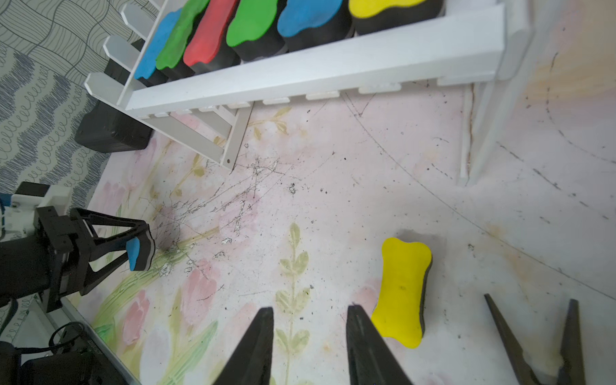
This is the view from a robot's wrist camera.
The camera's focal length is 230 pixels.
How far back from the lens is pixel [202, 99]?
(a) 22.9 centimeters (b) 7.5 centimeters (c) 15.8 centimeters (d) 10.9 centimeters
c
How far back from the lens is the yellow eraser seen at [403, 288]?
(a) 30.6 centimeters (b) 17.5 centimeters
b
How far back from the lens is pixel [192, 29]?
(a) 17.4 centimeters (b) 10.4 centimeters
a
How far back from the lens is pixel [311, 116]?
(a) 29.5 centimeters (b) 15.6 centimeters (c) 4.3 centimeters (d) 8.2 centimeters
a
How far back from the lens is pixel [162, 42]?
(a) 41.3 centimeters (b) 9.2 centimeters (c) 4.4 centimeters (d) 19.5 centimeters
d
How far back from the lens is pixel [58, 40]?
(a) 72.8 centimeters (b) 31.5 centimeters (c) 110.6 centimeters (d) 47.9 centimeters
d
